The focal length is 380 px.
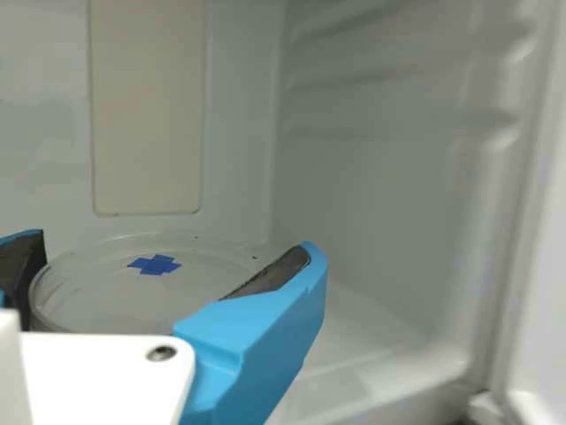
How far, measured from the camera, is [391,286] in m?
0.280

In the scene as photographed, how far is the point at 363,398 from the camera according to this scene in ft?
0.659

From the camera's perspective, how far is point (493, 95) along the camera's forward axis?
208 millimetres

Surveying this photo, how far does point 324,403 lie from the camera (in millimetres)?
195

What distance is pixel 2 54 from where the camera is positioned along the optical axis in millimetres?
320

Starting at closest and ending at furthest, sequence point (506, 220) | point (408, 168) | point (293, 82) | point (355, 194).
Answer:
point (506, 220) → point (408, 168) → point (355, 194) → point (293, 82)

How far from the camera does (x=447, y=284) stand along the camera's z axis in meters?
0.236

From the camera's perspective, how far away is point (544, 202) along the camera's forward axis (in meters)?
0.182

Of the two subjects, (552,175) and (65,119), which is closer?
(552,175)

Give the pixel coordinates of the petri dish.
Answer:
[96, 299]

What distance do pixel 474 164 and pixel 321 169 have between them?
0.155 metres

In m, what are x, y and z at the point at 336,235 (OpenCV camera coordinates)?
(0.044, 0.021, 0.337)

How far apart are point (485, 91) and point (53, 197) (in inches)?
14.02

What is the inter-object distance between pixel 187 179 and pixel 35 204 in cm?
13.5

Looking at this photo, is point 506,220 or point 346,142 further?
point 346,142

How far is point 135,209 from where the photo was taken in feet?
1.276

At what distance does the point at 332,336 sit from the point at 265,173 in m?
0.221

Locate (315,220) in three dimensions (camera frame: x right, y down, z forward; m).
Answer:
(0.027, 0.008, 0.365)
